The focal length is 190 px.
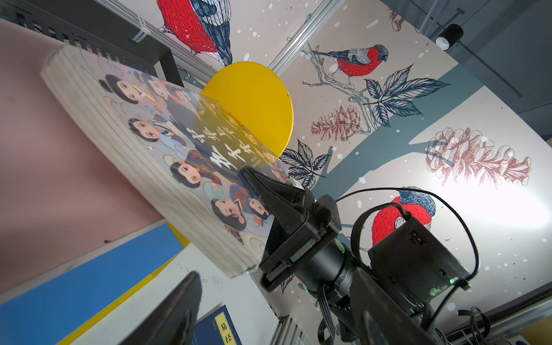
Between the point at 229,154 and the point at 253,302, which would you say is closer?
the point at 229,154

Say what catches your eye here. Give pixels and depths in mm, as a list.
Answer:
- cartoon-people cover [167, 155]: 128 mm

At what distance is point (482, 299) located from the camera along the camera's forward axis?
57.0 centimetres

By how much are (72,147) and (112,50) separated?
32.1 cm

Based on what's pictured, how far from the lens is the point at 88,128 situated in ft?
0.386

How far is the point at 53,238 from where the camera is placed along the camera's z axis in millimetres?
97

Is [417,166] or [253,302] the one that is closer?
[417,166]

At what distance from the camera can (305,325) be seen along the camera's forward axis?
0.765 m

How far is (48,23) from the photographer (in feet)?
0.890

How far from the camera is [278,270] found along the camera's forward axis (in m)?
0.194

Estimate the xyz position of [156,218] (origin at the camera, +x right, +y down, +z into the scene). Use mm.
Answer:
(-90, 36, 147)

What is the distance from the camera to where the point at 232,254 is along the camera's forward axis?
126 mm

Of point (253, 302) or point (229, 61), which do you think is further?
point (253, 302)

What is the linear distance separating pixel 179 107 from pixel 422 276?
260 millimetres

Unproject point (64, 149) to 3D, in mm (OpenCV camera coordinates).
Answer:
(-139, -11, 128)

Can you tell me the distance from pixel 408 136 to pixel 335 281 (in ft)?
1.887

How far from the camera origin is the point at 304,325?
76.7 centimetres

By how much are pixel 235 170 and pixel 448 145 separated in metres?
0.659
